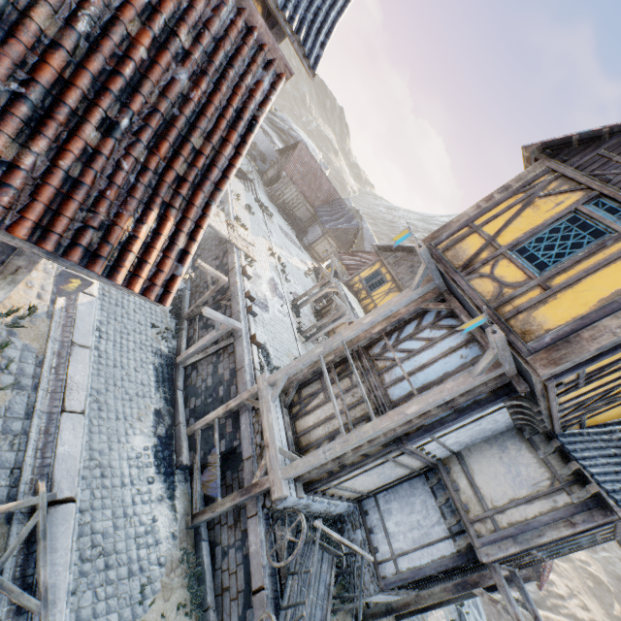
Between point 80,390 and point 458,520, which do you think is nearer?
point 80,390

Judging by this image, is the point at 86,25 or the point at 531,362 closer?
the point at 86,25

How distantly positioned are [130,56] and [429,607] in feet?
48.0

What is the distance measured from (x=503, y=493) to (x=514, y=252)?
5929 millimetres

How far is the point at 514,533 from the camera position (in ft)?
23.5

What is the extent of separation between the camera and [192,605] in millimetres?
7312

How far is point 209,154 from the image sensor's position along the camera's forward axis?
406 cm

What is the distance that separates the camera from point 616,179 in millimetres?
5855

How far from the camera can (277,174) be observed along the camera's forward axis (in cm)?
3312

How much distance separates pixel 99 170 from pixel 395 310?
279 inches

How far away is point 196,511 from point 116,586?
2343 mm

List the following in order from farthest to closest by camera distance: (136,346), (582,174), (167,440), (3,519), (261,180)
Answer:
(261,180) > (136,346) > (167,440) > (582,174) > (3,519)

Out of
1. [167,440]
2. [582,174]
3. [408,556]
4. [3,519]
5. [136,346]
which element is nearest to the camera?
[3,519]

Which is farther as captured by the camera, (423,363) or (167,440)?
(167,440)

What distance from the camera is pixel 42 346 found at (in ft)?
19.1

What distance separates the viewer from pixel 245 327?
12.6m

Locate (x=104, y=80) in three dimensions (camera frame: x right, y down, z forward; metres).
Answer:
(-2.06, -2.30, 3.10)

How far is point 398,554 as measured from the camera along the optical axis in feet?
28.6

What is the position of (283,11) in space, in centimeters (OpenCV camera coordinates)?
(-54, -609, 632)

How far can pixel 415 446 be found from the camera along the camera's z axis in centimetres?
766

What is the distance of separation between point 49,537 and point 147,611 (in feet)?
13.2

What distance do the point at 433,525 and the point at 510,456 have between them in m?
2.90

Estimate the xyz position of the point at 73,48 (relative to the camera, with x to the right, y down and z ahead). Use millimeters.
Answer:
(-2180, -2412, 2854)
